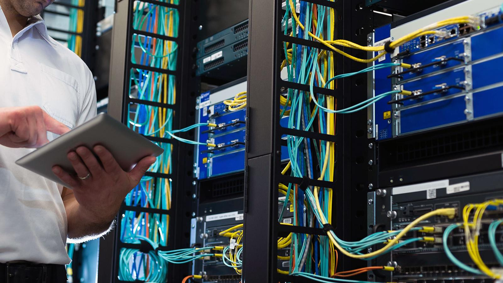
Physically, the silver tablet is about 0.27 m in length.
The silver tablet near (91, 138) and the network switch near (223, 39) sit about 0.90 m from each other.
